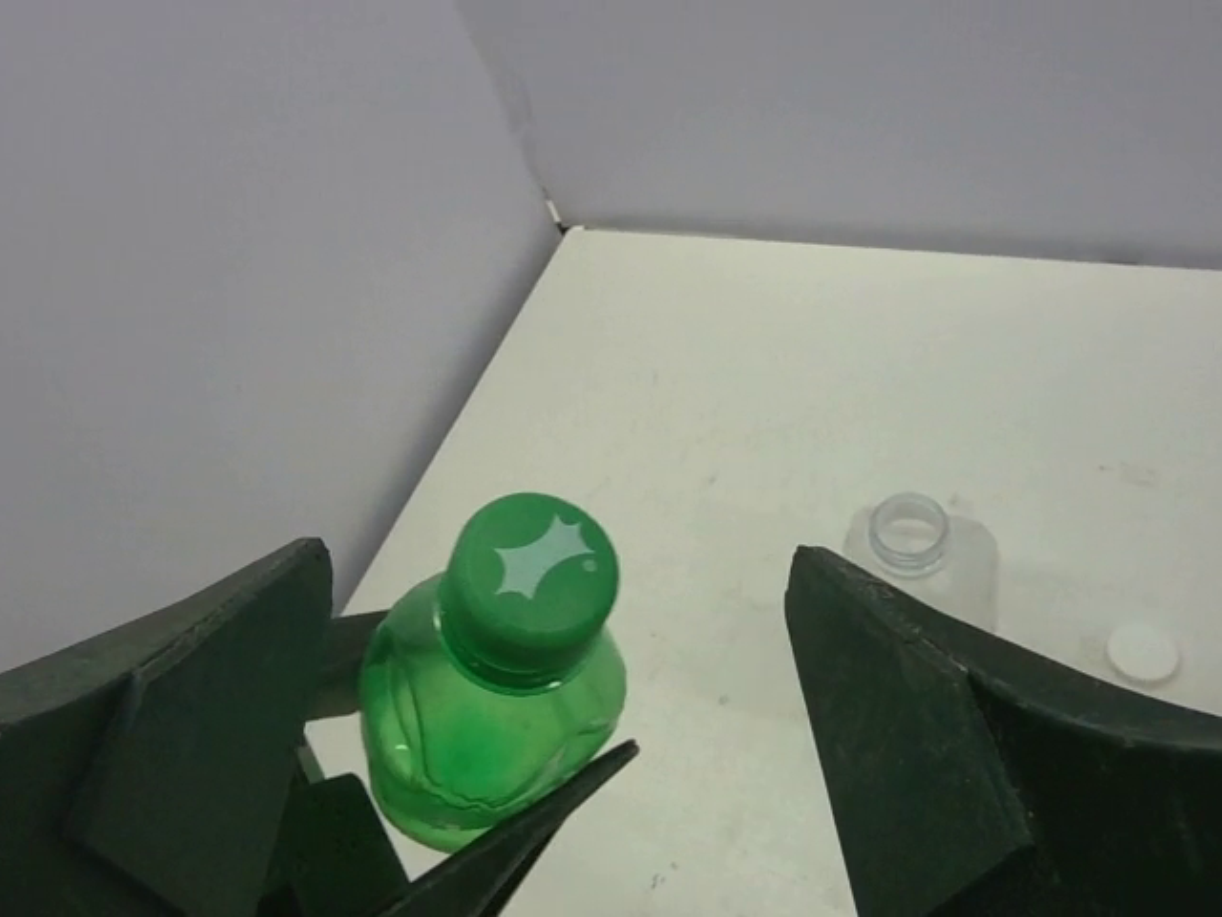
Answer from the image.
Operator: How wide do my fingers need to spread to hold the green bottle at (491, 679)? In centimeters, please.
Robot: 5.6
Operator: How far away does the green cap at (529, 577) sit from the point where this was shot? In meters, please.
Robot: 0.149
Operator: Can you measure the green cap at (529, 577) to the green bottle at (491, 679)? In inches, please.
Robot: 0.9
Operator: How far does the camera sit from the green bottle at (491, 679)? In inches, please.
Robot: 6.2
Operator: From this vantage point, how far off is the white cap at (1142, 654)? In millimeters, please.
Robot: 519
